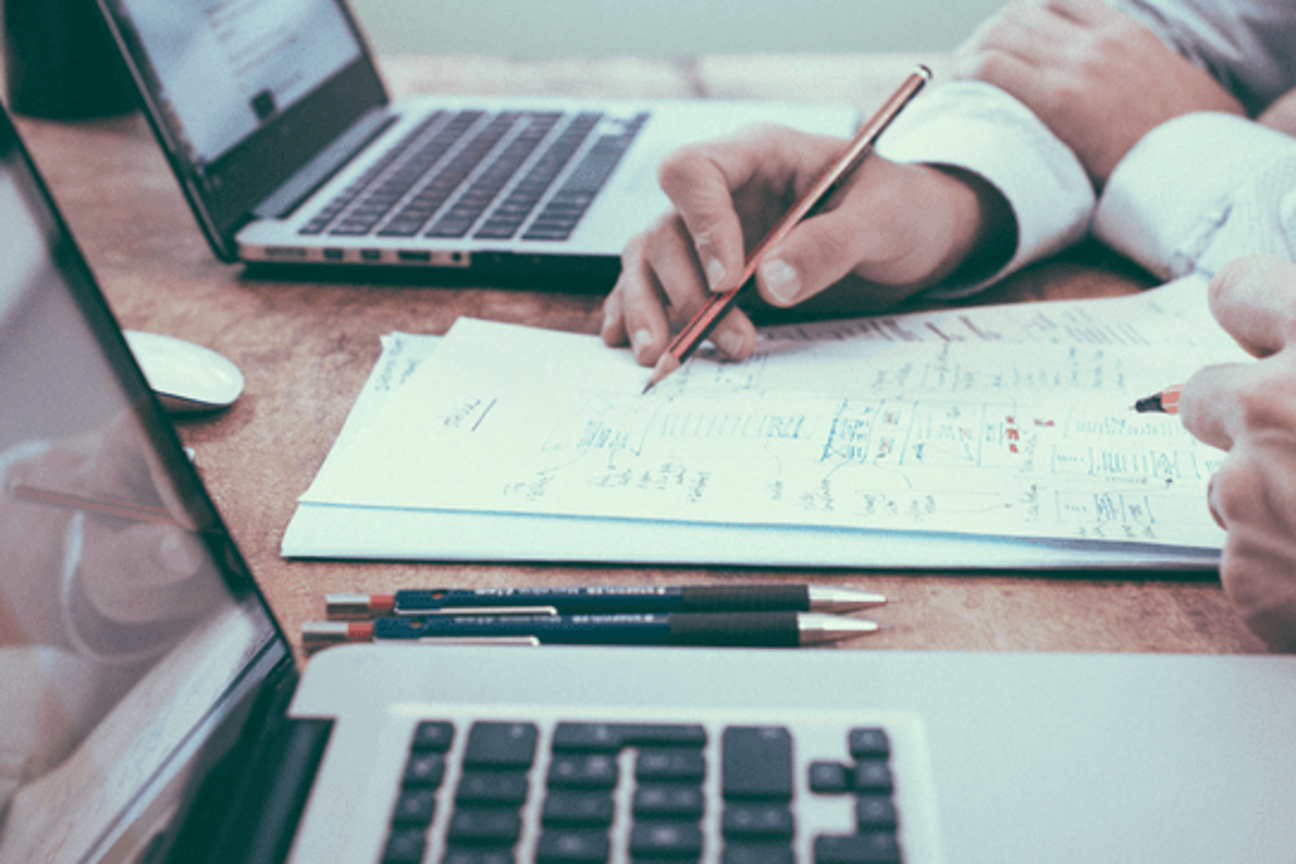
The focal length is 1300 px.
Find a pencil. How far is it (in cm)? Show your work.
Pixel: (786, 225)
Edges: (640, 392), (927, 68)
Apparent size = sqrt((927 - 640)^2 + (392 - 68)^2) = 433 px
Real size ≈ 12.9 cm
Depth = focal length * real size / apparent size = 1300 * 12.9 / 433 = 38.7 cm
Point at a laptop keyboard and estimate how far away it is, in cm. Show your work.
Pixel: (483, 177)
Edges: (301, 227), (645, 122)
Apparent size = sqrt((645 - 301)^2 + (227 - 122)^2) = 360 px
Real size ≈ 13.9 cm
Depth = focal length * real size / apparent size = 1300 * 13.9 / 360 = 50.2 cm
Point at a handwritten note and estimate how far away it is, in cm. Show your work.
Pixel: (819, 426)
Edges: (332, 454), (1242, 354)
Apparent size = sqrt((1242 - 332)^2 + (454 - 354)^2) = 915 px
Real size ≈ 24.4 cm
Depth = focal length * real size / apparent size = 1300 * 24.4 / 915 = 34.7 cm
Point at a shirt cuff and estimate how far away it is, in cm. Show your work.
Pixel: (998, 163)
Edges: (920, 99), (1077, 239)
Apparent size = sqrt((1077 - 920)^2 + (239 - 99)^2) = 210 px
Real size ≈ 7.6 cm
Depth = focal length * real size / apparent size = 1300 * 7.6 / 210 = 47.0 cm
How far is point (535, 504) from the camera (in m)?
0.319
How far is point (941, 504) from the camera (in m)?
0.315
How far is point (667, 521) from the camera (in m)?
0.313
